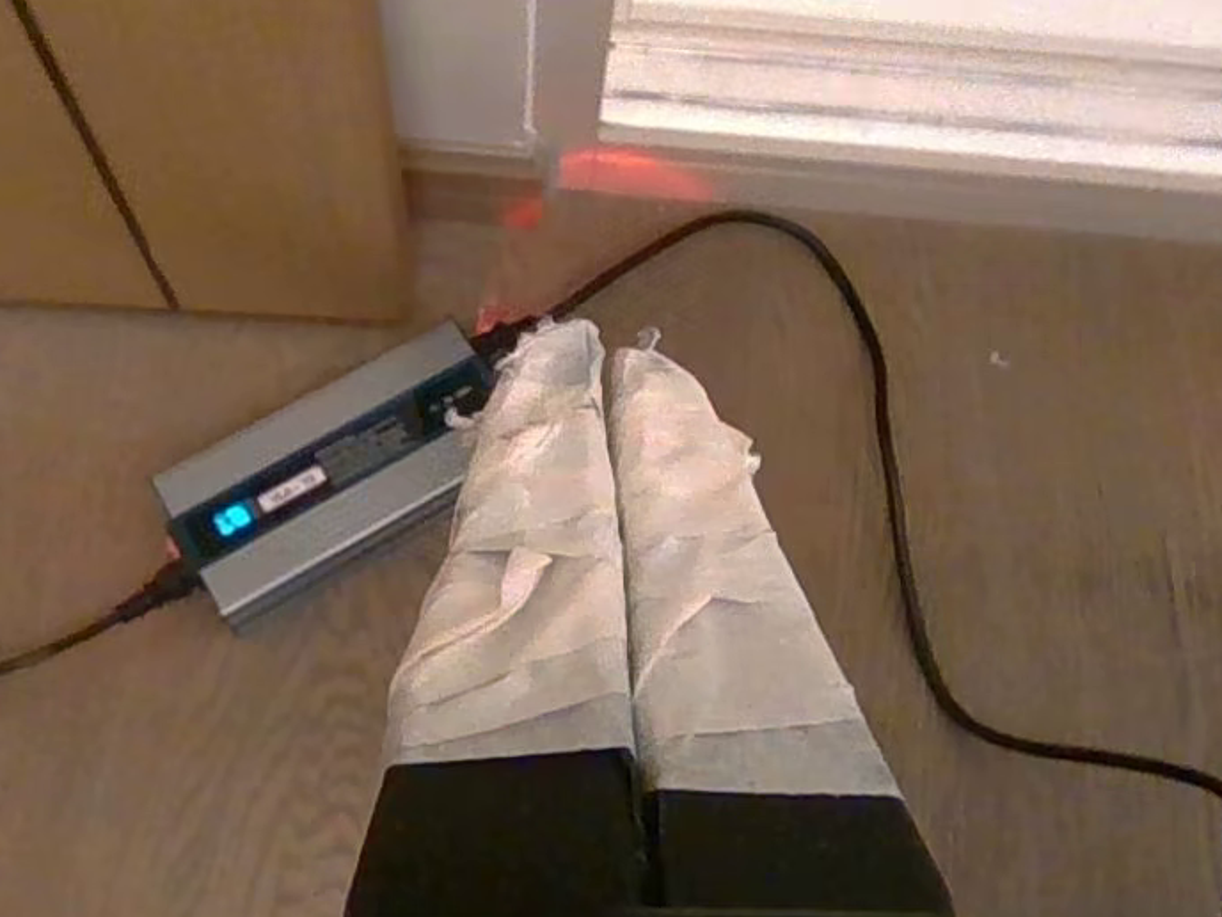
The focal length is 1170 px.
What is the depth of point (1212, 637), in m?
0.721
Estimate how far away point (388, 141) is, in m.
0.615
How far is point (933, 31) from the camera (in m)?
0.815
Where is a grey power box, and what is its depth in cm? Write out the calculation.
Location: (343, 468)
Edge pixels: (301, 398), (380, 541)
Size in pixels = √((380 − 301)² + (541 − 398)²) = 163 px
Real size ≈ 10.4 cm
Depth = focal length × real size ÷ size in pixels = 1170 × 10.4 ÷ 163 = 74.7 cm
